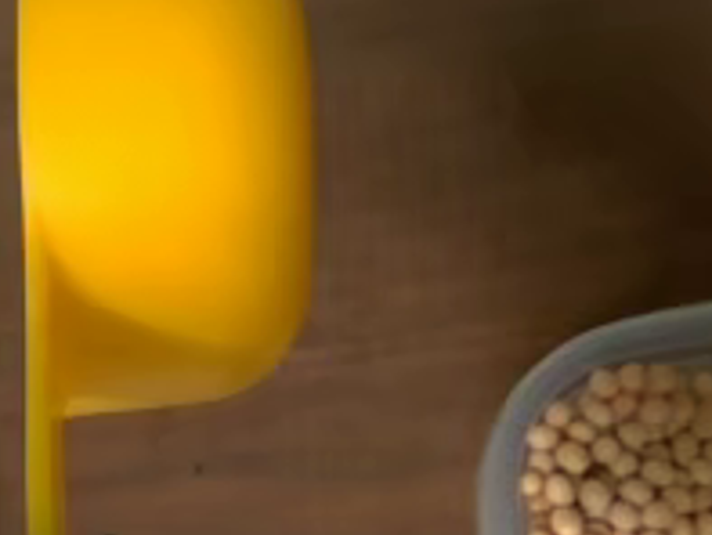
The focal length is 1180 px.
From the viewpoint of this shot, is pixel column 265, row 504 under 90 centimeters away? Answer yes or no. Yes
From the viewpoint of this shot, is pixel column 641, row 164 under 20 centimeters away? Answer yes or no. No
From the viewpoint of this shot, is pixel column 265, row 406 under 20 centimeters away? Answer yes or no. No
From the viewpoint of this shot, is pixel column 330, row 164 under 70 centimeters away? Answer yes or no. Yes
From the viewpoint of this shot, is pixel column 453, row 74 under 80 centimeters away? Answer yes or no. Yes
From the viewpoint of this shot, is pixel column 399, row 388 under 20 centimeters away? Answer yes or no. No
